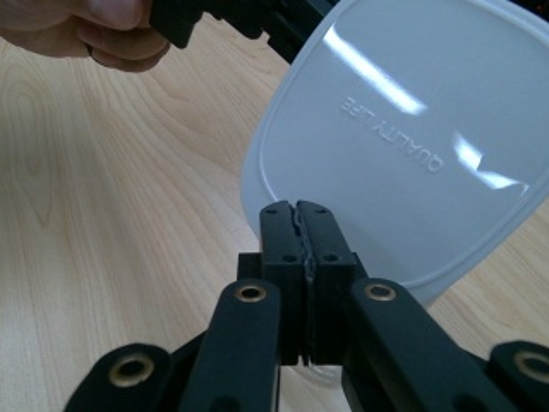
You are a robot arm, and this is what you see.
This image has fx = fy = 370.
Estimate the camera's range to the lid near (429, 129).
0.097 meters

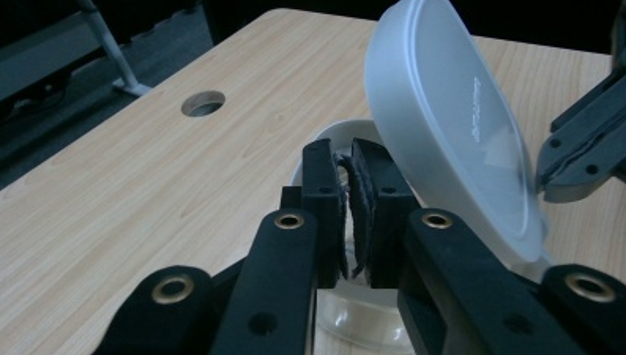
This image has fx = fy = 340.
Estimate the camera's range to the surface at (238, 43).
0.467 meters

